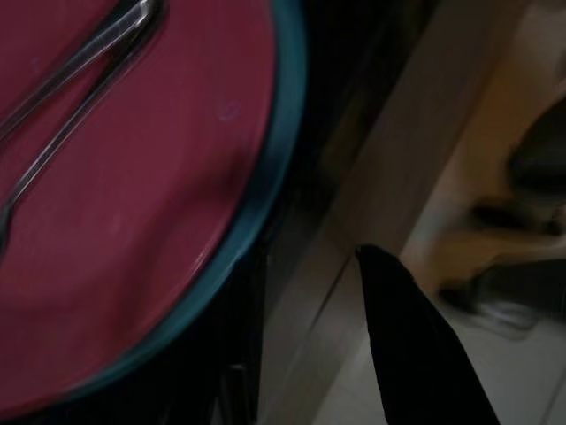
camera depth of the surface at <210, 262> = 11.2 centimeters
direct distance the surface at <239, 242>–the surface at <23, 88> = 13.5 centimeters
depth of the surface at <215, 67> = 13.4 centimeters
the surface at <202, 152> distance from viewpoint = 12.6 centimeters
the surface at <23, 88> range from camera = 16.4 centimeters
